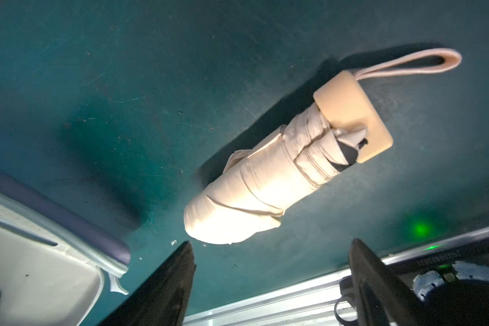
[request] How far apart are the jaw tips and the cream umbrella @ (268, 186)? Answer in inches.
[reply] 1.7
